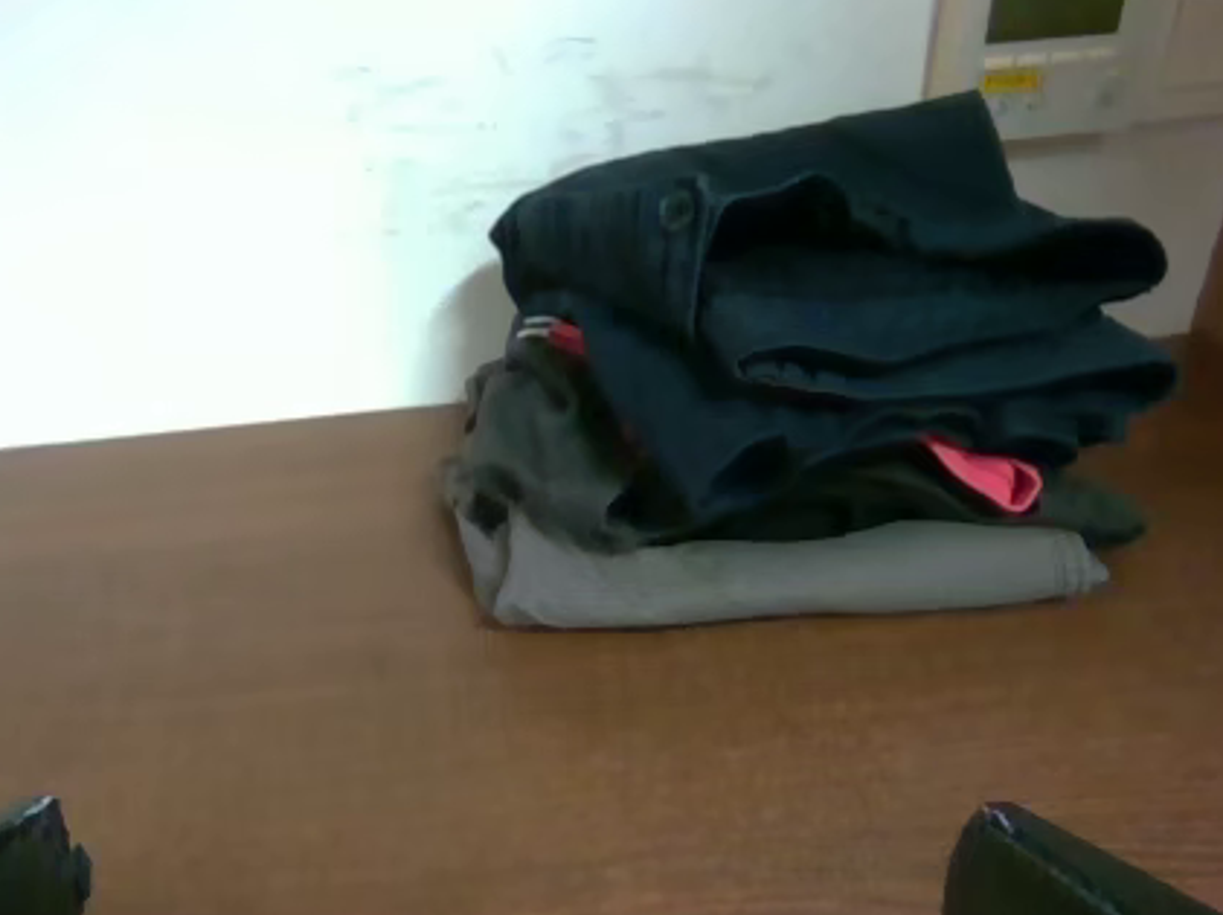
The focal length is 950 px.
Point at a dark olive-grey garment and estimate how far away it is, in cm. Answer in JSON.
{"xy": [916, 564], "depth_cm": 39.9}
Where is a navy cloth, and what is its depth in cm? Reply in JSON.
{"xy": [820, 289], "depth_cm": 36.9}
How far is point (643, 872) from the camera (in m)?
0.298
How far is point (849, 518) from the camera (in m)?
0.407
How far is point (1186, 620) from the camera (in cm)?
39.4
